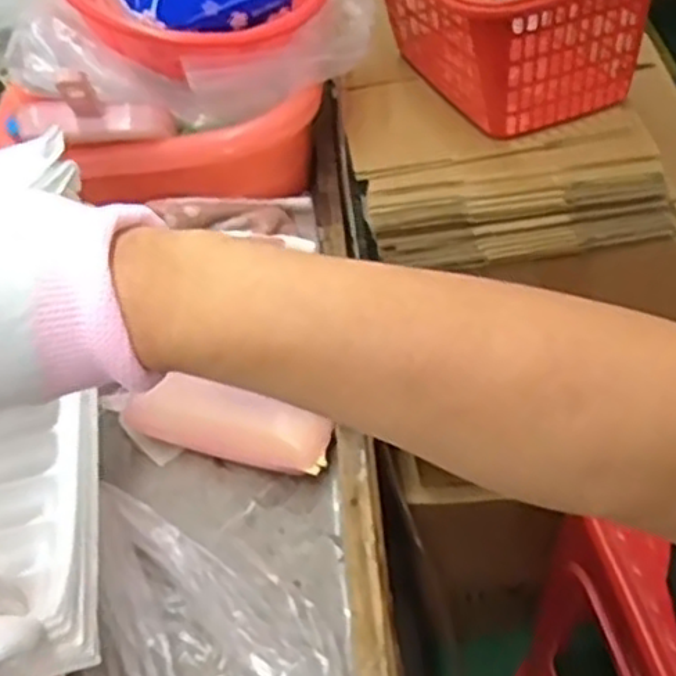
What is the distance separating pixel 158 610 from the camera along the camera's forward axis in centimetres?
54.6

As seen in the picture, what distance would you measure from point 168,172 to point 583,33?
1.182 ft

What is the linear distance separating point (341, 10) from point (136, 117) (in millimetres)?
241

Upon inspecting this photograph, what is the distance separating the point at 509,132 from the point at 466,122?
4.9 cm

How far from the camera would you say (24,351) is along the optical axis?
0.898ft

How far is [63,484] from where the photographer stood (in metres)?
0.434

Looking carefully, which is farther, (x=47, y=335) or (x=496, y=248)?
(x=496, y=248)

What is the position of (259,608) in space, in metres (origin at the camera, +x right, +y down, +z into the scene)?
(-0.047, 0.165, 0.532)

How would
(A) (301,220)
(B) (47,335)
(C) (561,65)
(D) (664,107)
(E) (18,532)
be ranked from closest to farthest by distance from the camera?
(B) (47,335) → (E) (18,532) → (C) (561,65) → (A) (301,220) → (D) (664,107)

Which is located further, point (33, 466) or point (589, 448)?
point (33, 466)

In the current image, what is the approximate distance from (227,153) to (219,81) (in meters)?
0.058

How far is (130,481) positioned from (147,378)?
371 millimetres

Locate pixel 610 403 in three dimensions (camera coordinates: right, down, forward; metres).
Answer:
(0.091, 0.022, 0.281)

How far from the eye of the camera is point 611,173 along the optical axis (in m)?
0.704

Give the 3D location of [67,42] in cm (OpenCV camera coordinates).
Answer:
(-21.3, -23.5, 71.3)

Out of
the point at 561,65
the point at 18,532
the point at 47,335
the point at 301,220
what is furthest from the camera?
the point at 301,220

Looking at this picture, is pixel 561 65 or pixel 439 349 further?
pixel 561 65

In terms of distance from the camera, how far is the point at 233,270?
0.950ft

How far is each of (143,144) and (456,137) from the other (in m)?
0.266

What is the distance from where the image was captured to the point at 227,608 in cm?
51.8

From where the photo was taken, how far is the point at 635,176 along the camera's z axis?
2.306 ft

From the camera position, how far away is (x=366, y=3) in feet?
2.772

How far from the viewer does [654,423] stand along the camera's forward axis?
0.919 feet
